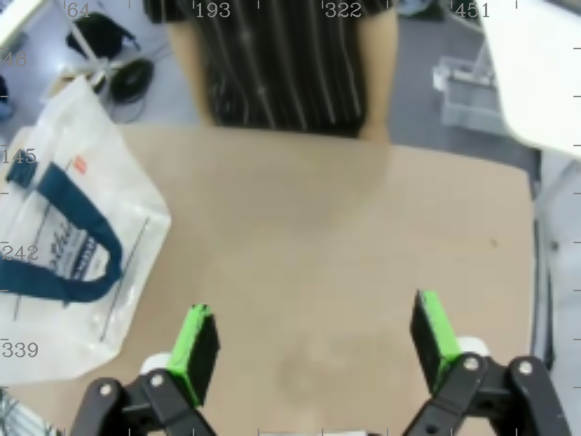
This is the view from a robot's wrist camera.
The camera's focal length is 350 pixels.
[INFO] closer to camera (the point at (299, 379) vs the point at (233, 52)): the point at (299, 379)
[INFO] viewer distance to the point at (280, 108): 620 millimeters
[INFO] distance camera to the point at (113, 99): 2050 millimeters
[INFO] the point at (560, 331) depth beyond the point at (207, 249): 496 millimeters
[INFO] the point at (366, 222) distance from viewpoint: 541 millimeters
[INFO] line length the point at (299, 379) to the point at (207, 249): 242 millimeters
